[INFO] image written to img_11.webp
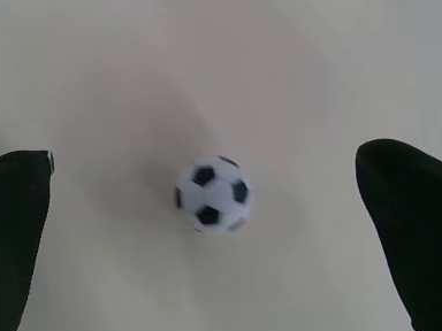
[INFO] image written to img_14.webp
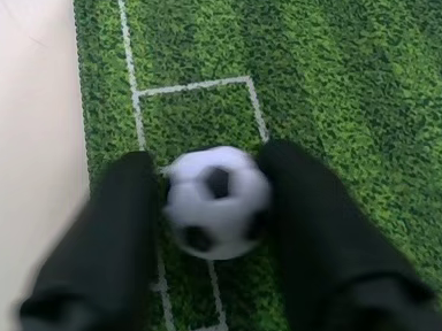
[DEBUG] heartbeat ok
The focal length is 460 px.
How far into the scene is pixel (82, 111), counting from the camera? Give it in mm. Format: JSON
{"result_mm": 110}
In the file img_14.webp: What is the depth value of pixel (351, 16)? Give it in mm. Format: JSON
{"result_mm": 124}
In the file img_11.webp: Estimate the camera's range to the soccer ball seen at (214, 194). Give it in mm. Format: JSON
{"result_mm": 122}
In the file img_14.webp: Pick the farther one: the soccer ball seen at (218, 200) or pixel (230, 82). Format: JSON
{"result": "pixel (230, 82)"}
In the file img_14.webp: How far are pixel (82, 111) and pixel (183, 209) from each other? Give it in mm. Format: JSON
{"result_mm": 43}
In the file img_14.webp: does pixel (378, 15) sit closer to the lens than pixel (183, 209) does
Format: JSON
{"result": false}
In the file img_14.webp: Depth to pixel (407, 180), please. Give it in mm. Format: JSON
{"result_mm": 108}
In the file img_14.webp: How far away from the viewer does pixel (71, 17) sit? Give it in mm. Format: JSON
{"result_mm": 120}
